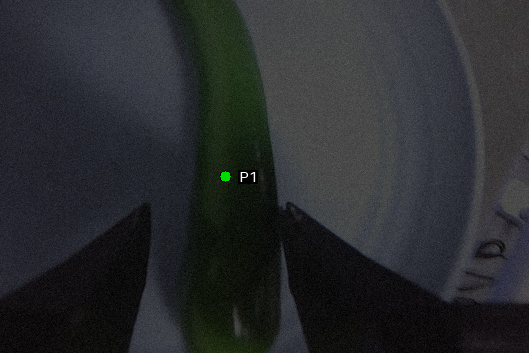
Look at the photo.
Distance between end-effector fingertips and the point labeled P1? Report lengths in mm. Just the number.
28

